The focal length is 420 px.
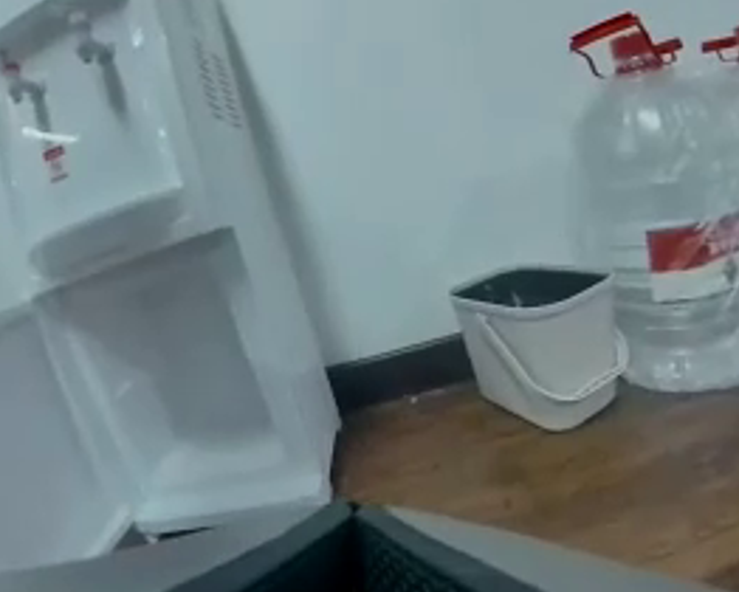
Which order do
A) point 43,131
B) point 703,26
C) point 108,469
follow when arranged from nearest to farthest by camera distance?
point 43,131 → point 108,469 → point 703,26

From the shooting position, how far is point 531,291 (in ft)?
2.387

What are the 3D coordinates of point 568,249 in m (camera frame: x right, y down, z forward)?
(0.367, -0.087, 0.746)

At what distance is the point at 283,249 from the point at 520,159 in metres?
0.447

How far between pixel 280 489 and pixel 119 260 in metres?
0.353

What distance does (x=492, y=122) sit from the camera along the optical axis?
704 mm

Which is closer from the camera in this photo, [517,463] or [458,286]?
[517,463]

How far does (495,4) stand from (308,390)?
0.729 metres

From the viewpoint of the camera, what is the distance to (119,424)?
0.533 m

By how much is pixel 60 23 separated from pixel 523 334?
71.3cm

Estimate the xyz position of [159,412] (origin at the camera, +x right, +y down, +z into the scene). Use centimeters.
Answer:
(-31.1, 17.3, 58.0)

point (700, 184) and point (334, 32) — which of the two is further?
point (334, 32)

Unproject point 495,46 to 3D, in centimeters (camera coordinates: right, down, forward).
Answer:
(22.1, -43.9, 67.5)

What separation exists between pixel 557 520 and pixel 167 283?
21.62 inches

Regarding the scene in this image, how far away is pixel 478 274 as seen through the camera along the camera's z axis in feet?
2.503

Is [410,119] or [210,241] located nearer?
[210,241]

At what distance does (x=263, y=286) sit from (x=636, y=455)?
1.741 ft

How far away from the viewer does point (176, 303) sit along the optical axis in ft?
1.713

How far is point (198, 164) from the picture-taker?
1.421ft

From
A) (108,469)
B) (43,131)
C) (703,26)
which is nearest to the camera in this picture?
(43,131)

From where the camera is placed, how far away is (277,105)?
2.305 ft

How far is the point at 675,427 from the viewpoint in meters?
0.493

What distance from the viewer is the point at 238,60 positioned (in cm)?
68.4
